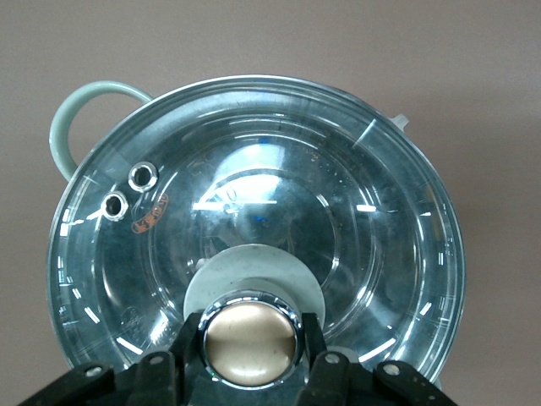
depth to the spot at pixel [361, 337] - 0.21 m
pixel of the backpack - not found
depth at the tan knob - 0.13 m
